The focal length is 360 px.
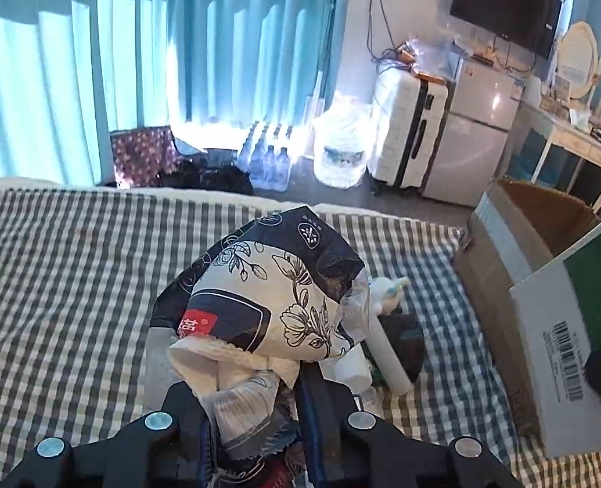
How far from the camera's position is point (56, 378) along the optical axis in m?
0.280

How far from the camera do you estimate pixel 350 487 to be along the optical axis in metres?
0.062

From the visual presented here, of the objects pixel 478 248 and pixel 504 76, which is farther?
pixel 504 76

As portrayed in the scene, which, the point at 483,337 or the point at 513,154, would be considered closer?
the point at 483,337

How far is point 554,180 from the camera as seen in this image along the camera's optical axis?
6.346 feet

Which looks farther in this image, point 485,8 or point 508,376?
point 485,8

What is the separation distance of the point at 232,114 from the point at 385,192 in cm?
101.3

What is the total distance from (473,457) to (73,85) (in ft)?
4.065

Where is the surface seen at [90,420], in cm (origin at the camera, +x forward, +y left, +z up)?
(25.9, 19.0, -16.3)

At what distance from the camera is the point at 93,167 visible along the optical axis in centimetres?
123.0

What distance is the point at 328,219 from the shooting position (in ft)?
1.647

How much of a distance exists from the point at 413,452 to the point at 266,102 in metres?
2.138

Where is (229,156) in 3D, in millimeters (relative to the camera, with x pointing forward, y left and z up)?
(1763, 353, 449)

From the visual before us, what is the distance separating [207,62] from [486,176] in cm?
169.0

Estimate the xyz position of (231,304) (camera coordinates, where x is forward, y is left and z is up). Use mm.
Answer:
(88, 17, -15)

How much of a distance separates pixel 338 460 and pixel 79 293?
39.9 cm

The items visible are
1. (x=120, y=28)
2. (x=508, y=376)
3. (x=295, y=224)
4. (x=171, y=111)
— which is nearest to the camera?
(x=295, y=224)

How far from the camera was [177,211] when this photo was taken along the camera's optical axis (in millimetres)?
470

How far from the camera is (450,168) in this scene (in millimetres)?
1753

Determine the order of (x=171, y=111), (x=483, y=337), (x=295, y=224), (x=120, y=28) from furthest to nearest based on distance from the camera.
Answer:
1. (x=171, y=111)
2. (x=120, y=28)
3. (x=483, y=337)
4. (x=295, y=224)

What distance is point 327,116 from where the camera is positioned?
167.1 centimetres

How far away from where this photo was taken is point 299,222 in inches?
4.37

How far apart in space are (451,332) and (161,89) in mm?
1902
